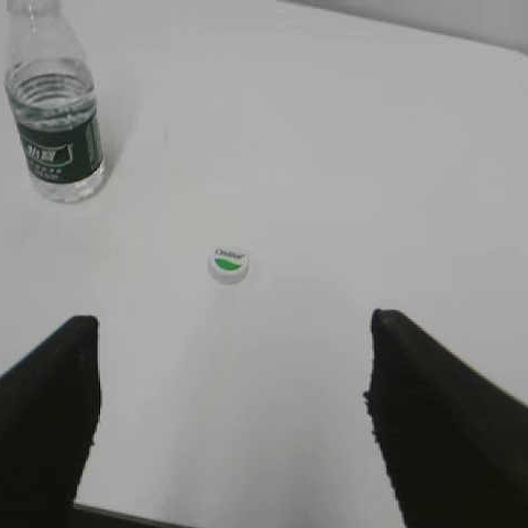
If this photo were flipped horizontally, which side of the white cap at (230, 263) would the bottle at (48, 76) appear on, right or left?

right

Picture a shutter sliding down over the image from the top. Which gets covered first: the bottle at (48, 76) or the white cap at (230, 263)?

the bottle

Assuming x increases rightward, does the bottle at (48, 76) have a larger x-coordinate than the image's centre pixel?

no

